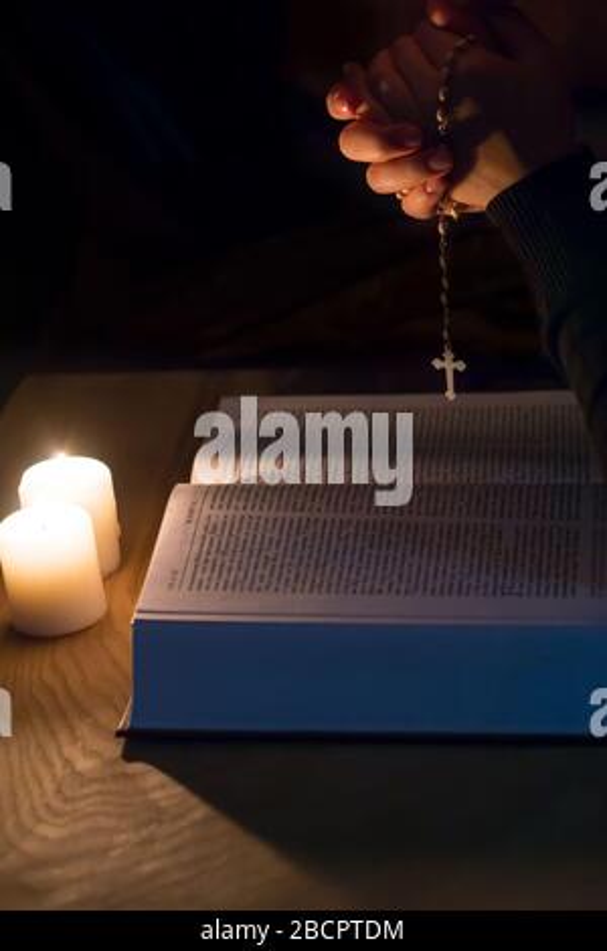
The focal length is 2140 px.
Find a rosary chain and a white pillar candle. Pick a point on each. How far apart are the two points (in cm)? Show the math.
Rosary chain: at (446, 201), depth ≈ 128.7 cm
White pillar candle: at (77, 492), depth ≈ 119.6 cm
Difference across the image ≈ 27.5 cm
Depth difference = 128.7 - 119.6 = 9.1 cm
Total distance = √(difference across the image² + depth difference²) = √(27.5² + 9.1²) = 29.0 cm
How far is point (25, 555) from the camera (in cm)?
114.2
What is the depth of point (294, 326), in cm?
161.1
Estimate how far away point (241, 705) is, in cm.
106.7
